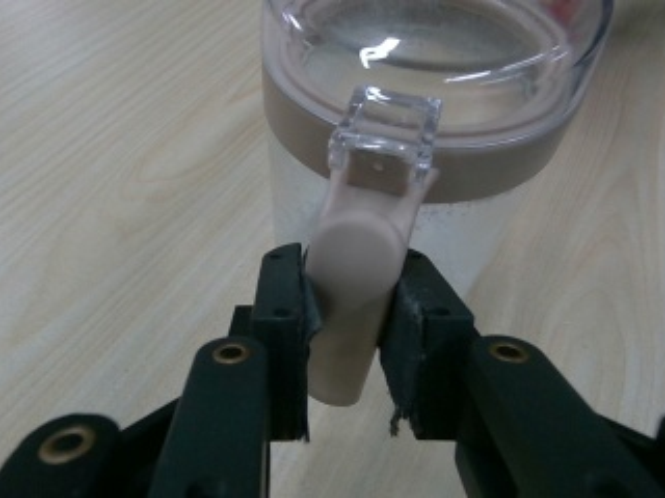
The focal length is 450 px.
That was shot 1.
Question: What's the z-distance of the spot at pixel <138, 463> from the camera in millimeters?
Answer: approximately 62 millimeters

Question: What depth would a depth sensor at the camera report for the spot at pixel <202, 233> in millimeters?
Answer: approximately 191 millimeters

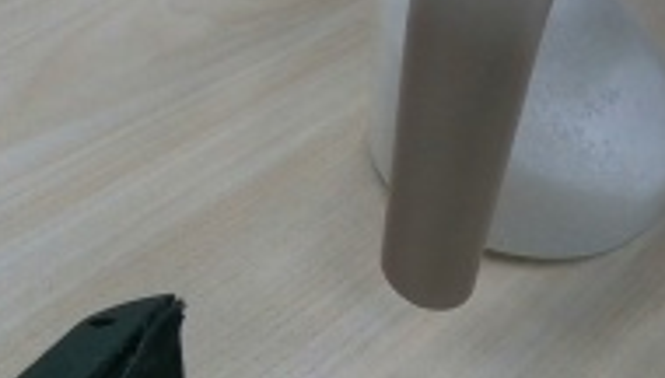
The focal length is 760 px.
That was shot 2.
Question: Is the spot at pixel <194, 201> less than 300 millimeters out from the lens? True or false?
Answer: true

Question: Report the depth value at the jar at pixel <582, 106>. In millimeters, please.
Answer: approximately 138 millimeters

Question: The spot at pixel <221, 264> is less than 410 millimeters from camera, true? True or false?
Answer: true

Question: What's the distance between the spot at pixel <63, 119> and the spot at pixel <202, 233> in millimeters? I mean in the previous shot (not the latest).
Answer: approximately 114 millimeters

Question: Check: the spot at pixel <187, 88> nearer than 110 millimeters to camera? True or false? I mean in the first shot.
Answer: false

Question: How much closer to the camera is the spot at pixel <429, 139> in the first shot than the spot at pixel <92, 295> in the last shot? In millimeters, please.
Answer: 90 millimeters

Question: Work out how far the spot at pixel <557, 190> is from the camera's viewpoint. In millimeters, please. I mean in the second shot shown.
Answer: approximately 154 millimeters

